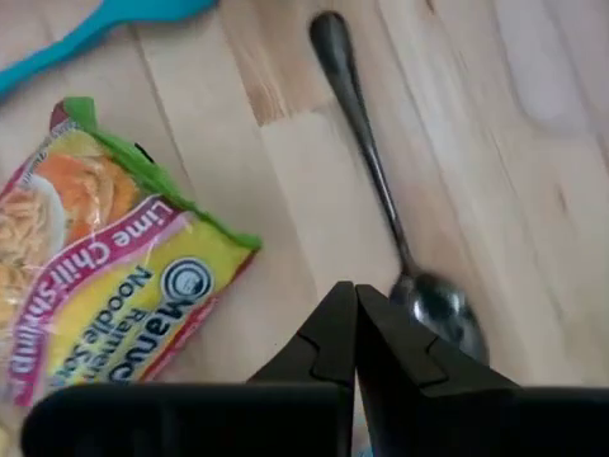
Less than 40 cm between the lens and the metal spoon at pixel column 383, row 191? Yep.
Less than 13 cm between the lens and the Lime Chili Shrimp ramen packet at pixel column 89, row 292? Nope.
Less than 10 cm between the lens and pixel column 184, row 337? Nope.
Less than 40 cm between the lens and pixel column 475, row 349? Yep.
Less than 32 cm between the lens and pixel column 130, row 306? Yep.
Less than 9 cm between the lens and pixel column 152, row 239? Nope.
